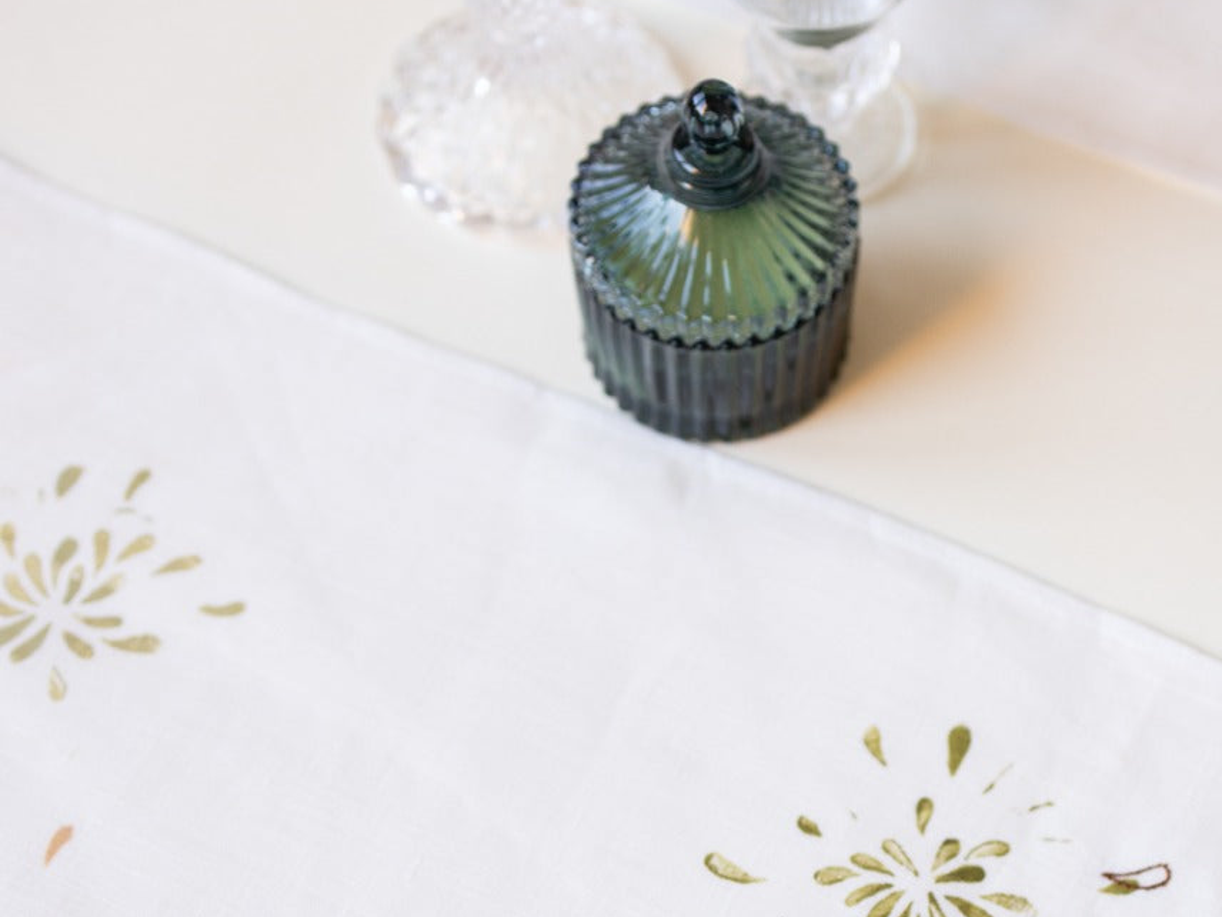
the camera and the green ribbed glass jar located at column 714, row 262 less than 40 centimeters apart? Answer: no
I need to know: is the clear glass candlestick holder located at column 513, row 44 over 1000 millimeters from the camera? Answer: no
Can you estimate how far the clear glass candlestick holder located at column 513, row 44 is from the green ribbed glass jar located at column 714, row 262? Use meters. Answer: They're about 0.111 meters apart.
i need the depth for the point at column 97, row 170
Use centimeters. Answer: Roughly 78.5 centimeters from the viewpoint.
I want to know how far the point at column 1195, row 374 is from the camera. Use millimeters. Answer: Approximately 744 millimeters.
